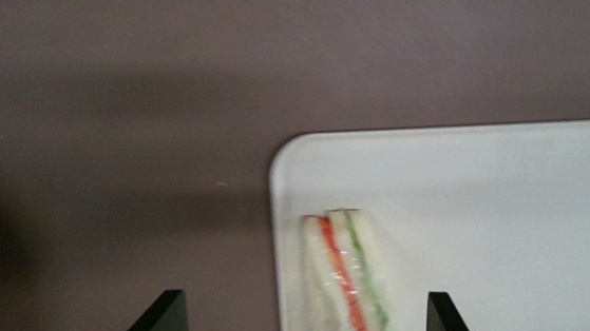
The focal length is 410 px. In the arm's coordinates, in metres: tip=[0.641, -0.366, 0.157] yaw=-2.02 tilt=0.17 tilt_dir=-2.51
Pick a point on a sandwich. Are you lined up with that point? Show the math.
Sandwich: at (353, 314)
Spot straight below the gripper: (293, 186)
Error right in the picture ≈ 0.036 m
Error up in the picture ≈ -0.080 m
Picture right, in the arm's axes = (cos(yaw), sin(yaw)) = (cos(-2.02), sin(-2.02)) = (-0.434, -0.901)
Picture up, in the arm's axes = (-sin(yaw), cos(yaw)) = (0.901, -0.434)
Move = error right * picture right + error up * picture up = 0.036 * (-0.434, -0.901) + (-0.080) * (0.901, -0.434) = (-0.088, 0.002) m
Target = tip + move = (0.641, -0.366) + (-0.088, 0.002) = (0.553, -0.364) m
Length of the move = sqrt((-0.088)^2 + 0.002^2) = 0.088 m
Lined up (within 0.02 m)? 0.088 >= 0.02, so no
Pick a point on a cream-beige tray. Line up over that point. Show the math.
Cream-beige tray: at (527, 224)
Spot straight below the gripper: (293, 186)
Error right in the picture ≈ 0.200 m
Error up in the picture ≈ -0.047 m
Picture right, in the arm's axes = (cos(yaw), sin(yaw)) = (cos(-2.02), sin(-2.02)) = (-0.434, -0.901)
Picture up, in the arm's axes = (-sin(yaw), cos(yaw)) = (0.901, -0.434)
Move = error right * picture right + error up * picture up = 0.200 * (-0.434, -0.901) + (-0.047) * (0.901, -0.434) = (-0.129, -0.160) m
Target = tip + move = (0.641, -0.366) + (-0.129, -0.160) = (0.512, -0.526) m
Length of the move = sqrt((-0.129)^2 + (-0.160)^2) = 0.206 m
Lined up before the move (within 0.02 m)? 0.206 >= 0.02, so no
